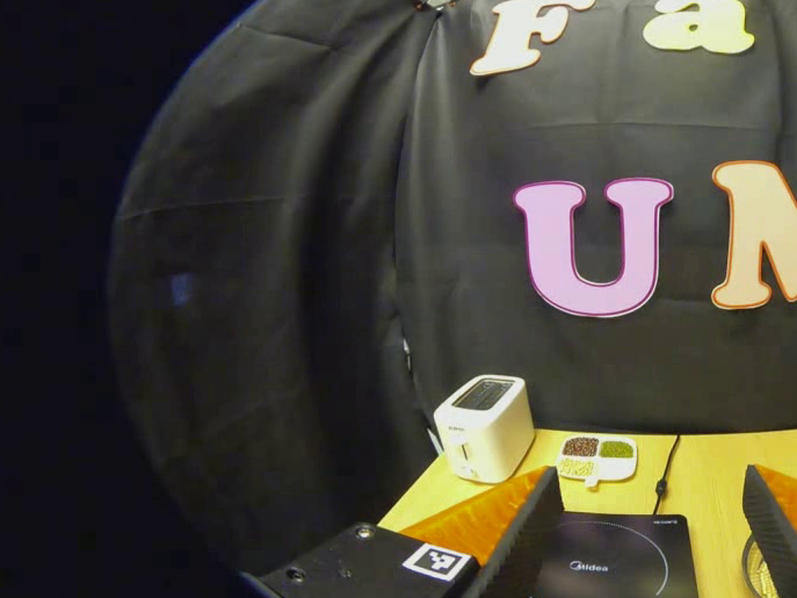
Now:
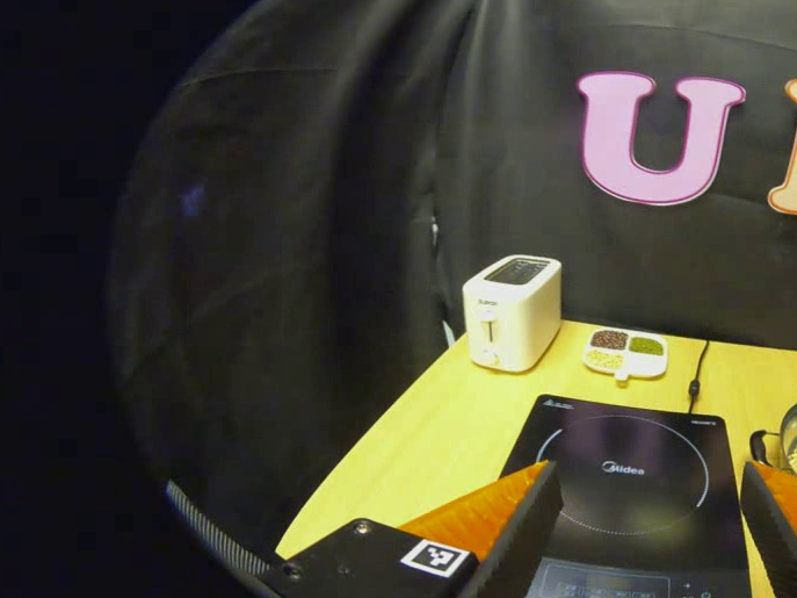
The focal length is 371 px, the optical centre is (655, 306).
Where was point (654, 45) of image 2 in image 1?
[580, 146]
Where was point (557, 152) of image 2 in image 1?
[507, 269]
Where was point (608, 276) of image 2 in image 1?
[573, 385]
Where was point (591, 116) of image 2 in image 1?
[531, 233]
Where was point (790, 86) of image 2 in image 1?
[717, 173]
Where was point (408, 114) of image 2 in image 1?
[363, 239]
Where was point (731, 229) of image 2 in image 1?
[682, 329]
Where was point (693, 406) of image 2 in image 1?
[658, 506]
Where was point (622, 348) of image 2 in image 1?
[593, 455]
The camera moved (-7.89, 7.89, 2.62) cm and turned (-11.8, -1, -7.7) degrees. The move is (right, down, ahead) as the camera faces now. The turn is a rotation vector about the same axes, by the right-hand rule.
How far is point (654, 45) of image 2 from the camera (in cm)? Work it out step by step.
Same point in image 1: (580, 146)
Lens distortion: too large to triangulate
Estimated depth ≈ 54.4 cm
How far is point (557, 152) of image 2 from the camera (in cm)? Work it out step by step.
Same point in image 1: (507, 269)
Lens distortion: too large to triangulate
Estimated depth ≈ 65.1 cm
